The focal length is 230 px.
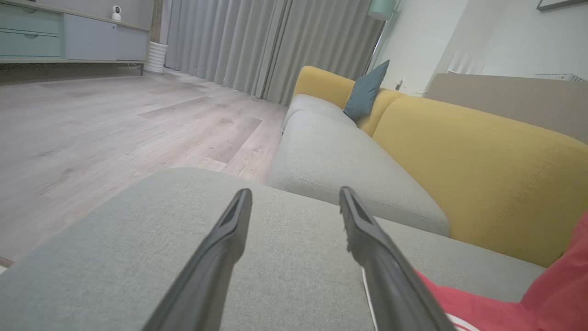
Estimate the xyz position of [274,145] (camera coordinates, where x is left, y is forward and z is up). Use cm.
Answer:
(15.3, 178.9, 24.0)

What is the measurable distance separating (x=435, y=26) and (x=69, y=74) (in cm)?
308.4

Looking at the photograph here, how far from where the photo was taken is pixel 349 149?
907 mm

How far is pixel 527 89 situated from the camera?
92.5 centimetres

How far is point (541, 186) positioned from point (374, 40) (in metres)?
3.419

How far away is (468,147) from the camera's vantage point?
29.92 inches

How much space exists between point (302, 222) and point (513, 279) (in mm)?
412

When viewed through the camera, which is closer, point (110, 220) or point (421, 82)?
point (110, 220)

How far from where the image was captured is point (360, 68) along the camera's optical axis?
3.407m

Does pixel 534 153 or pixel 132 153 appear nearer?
pixel 534 153

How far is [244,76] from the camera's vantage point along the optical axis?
3.468 meters

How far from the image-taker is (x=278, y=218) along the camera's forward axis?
0.360 m

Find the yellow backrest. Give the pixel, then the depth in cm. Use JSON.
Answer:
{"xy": [482, 174], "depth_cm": 67.5}

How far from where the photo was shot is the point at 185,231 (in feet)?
0.929

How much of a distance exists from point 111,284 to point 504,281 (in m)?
0.578

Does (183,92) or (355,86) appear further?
(183,92)

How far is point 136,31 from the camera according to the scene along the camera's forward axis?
6.995 ft

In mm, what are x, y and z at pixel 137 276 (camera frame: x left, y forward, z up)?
(155, 216, -99)
